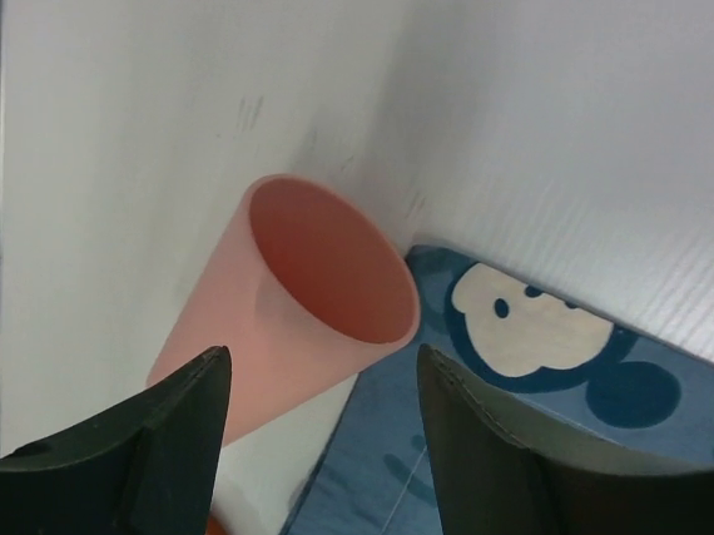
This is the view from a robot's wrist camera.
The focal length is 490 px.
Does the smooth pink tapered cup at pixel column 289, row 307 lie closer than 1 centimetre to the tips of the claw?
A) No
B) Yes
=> A
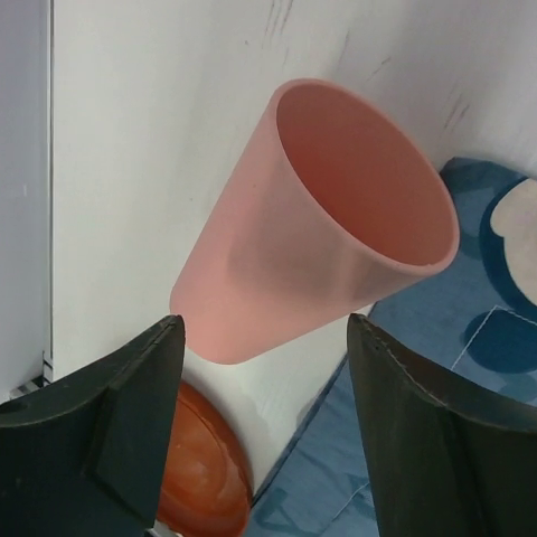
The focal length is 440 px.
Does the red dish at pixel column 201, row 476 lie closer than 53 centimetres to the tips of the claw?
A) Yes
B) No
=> A
